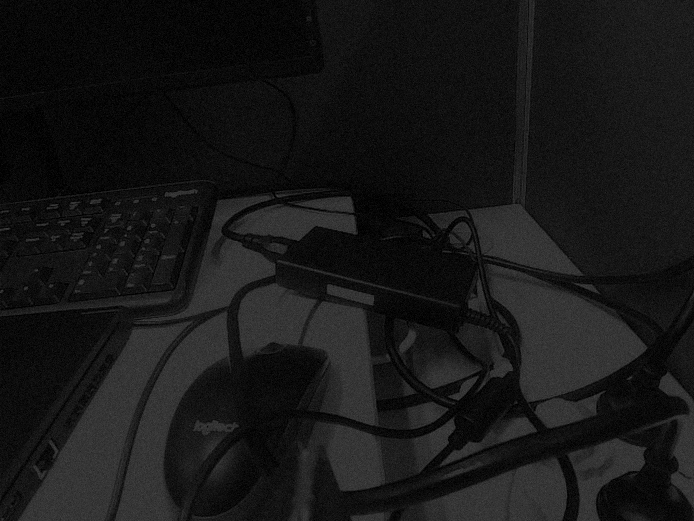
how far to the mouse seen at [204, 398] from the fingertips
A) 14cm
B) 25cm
A)
